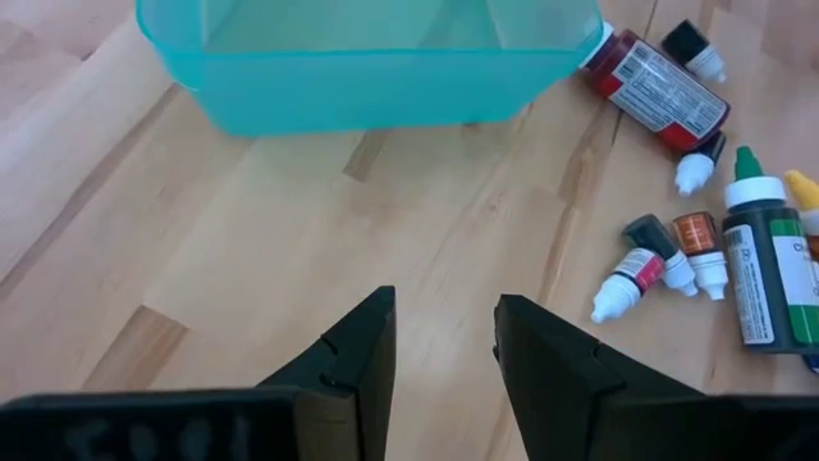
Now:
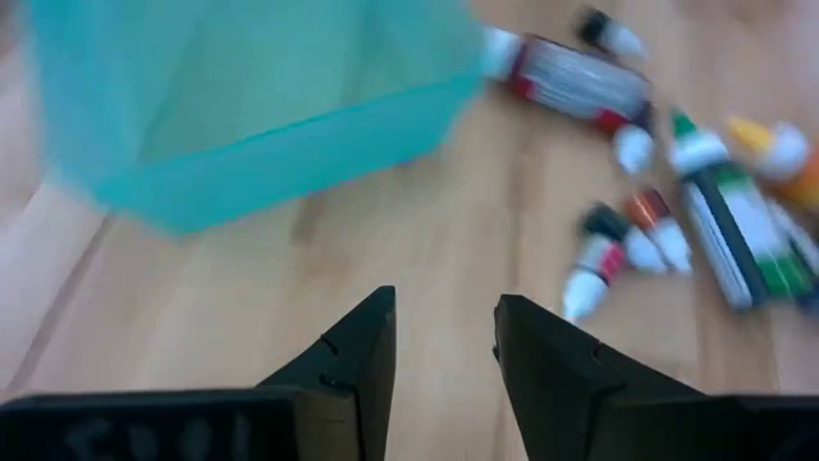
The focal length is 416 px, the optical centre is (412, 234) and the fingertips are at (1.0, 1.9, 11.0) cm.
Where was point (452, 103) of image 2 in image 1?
[547, 75]
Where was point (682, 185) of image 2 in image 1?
[734, 220]
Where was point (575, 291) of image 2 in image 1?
[608, 295]
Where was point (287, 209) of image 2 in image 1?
[347, 139]
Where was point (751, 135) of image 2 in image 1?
[804, 191]
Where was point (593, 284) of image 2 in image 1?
[627, 293]
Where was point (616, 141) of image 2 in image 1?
[679, 160]
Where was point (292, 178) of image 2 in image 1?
[356, 108]
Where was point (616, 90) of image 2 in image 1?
[694, 109]
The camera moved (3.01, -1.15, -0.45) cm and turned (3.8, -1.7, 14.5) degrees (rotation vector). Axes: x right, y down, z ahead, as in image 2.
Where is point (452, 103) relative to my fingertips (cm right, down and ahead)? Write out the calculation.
In image 1: (547, 75)
Lens distortion: small
Without the rotation = (547, 75) rotated by (-3.8, 1.7, -14.5) degrees = (517, 75)
Disparity in x = 517 - 452 = 65 px
Pixels from centre = 517 - 412 = 105 px
Depth = (focal length · move right - pixels from centre · move ahead) / disparity = (416 · 3.01 - 105 · (-0.45)) / 65 = (1252.16 - (-47.25)) / 65 = 1299.41 / 65 = 20.0 cm
Right of the camera = (x - centre x) · depth / focal length = (452 - 412) · 20.0 / 416 = 1.9 cm
Down from the camera = (y - centre y) · depth / focal length = (103 - 234) · 20.0 / 416 = -6.3 cm
Offset = (right, down, depth) - fingertips = (1.9, -6.3, 20.0) - (1.0, 1.9, 11.0) = (0.9, -8.2, 9.0) cm
Would closing now pinch that exact spot? no
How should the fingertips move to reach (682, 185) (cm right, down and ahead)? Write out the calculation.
In image 1: (734, 220)
Lens distortion: small
Without the rotation = (734, 220) rotated by (-3.8, 1.7, -14.5) degrees = (741, 164)
Disparity in x = 741 - 682 = 59 px
Pixels from centre = 741 - 412 = 329 px
Depth = (focal length · move right - pixels from centre · move ahead) / disparity = (416 · 3.01 - 329 · (-0.45)) / 59 = (1252.16 - (-148.05)) / 59 = 1400.21 / 59 = 23.7 cm
Right of the camera ≈ 15.6 cm
Down from the camera ≈ -2.9 cm
Offset = (right, down, depth) - fingertips = (15.6, -2.9, 23.7) - (1.0, 1.9, 11.0) = (14.6, -4.8, 12.7) cm
Would closing now pinch that exact spot? no
